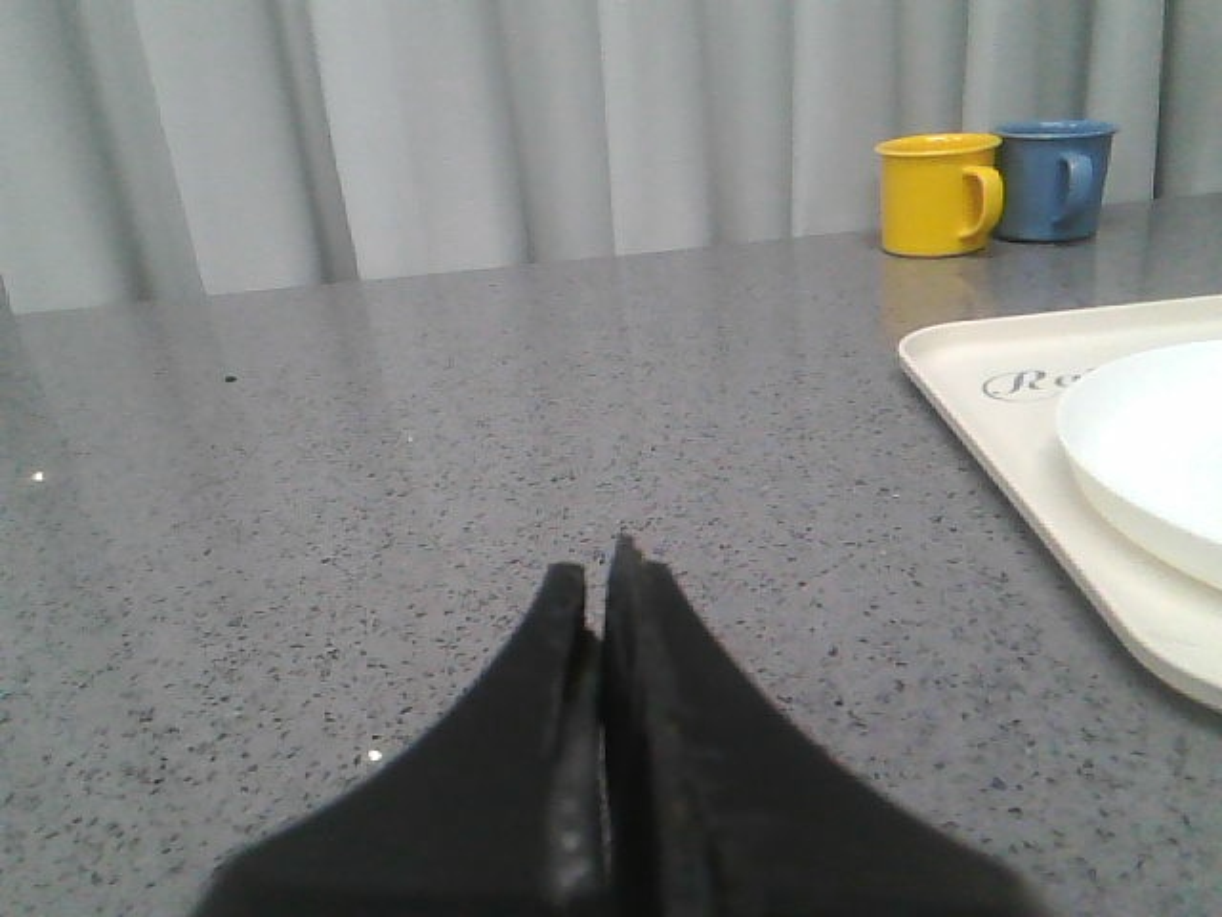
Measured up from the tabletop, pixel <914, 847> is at 4.2 inches.
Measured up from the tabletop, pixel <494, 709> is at 4.1 inches.
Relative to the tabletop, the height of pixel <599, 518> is 0.0 inches.
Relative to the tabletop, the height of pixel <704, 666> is 4.0 inches.
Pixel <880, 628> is 0.0 inches above the tabletop.
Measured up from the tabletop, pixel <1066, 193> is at 1.3 inches.
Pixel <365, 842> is 4.4 inches above the tabletop.
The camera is 6.2 inches above the tabletop.
